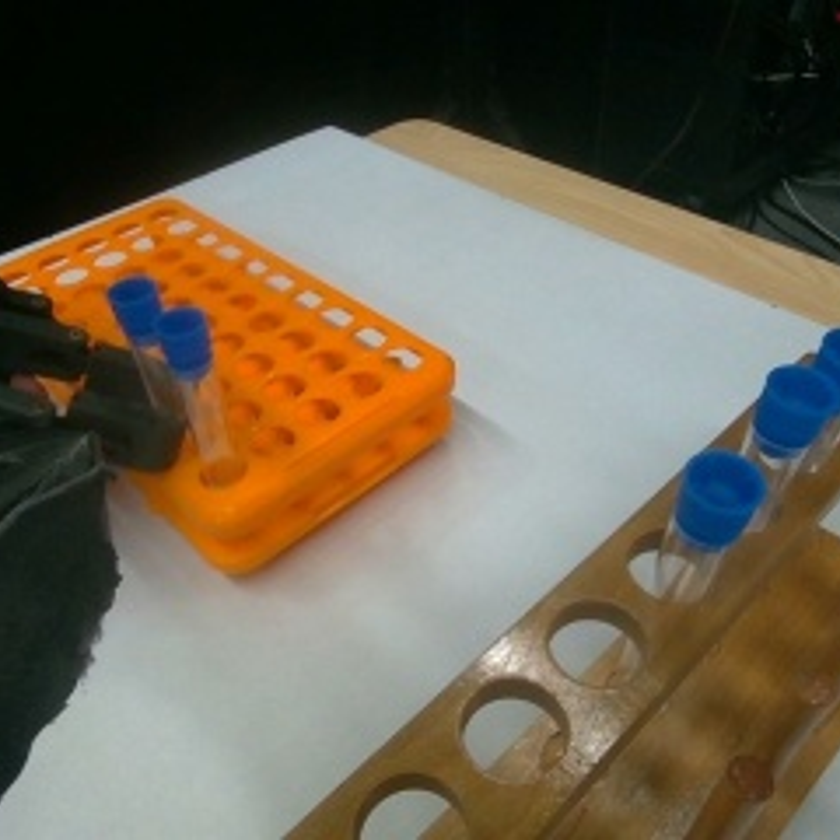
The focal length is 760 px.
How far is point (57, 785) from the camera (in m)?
0.25
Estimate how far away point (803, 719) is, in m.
0.18
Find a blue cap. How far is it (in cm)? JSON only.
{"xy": [726, 488], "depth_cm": 16.2}
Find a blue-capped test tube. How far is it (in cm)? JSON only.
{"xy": [183, 323], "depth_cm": 23.7}
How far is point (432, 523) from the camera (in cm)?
31.5
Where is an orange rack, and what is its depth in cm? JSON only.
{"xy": [337, 386], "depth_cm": 31.1}
